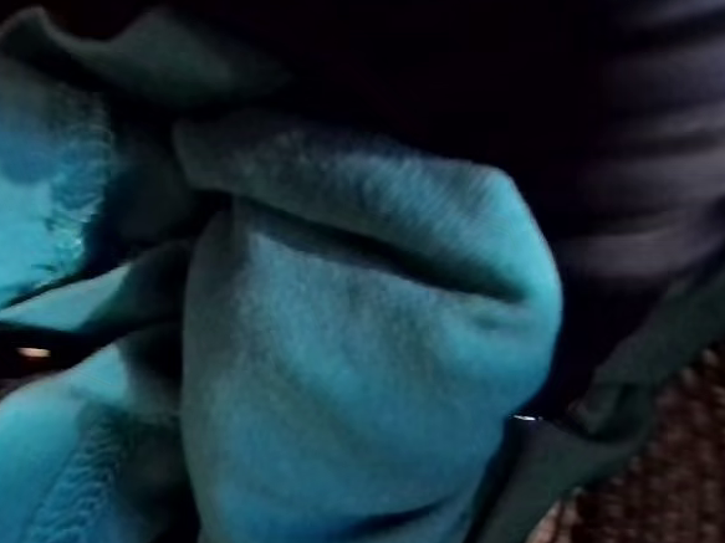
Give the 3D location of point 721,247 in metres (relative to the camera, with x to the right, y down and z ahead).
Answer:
(0.066, -0.004, 0.069)

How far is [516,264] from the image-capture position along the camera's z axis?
54 mm

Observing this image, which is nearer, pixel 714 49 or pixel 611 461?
pixel 714 49

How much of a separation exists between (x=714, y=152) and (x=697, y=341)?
1.46 inches

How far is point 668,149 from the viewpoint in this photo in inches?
2.28

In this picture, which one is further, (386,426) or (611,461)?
(611,461)

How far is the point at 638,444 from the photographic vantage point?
7.9 cm

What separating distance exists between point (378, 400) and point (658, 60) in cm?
5.9

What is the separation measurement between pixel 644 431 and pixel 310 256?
8.0cm

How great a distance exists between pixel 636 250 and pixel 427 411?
1.78 inches

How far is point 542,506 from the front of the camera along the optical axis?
0.083m

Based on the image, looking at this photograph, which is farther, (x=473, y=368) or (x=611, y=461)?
(x=611, y=461)

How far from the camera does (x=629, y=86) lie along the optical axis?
0.172ft

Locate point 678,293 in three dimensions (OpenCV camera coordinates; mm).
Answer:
(61, 4, 73)

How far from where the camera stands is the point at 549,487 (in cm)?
7.7

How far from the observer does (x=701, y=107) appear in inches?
2.47

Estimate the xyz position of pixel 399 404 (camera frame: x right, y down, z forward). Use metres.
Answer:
(0.005, 0.019, 0.053)

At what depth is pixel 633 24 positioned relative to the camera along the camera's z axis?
4.6cm

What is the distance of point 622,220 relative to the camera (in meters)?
0.061

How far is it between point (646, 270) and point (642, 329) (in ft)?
0.047

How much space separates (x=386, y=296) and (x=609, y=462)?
0.072 meters
